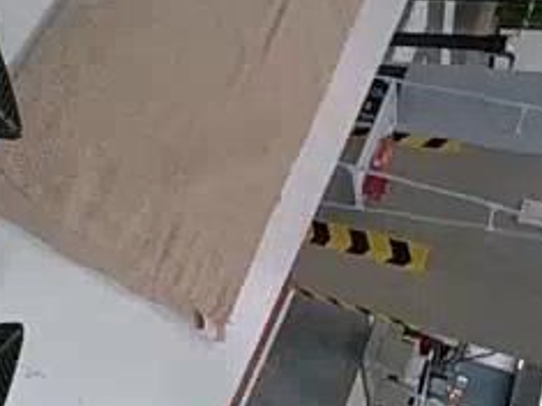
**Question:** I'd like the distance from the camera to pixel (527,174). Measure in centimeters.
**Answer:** About 242.3 centimeters.

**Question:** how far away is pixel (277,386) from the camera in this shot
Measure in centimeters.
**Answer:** About 357.9 centimeters.

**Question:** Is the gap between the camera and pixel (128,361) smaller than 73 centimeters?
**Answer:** Yes.

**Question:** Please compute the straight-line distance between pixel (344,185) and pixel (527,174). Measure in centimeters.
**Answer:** About 79.8 centimeters.

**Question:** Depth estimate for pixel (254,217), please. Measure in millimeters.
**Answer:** About 511 millimeters.

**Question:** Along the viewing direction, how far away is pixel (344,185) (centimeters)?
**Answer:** About 253.9 centimeters.

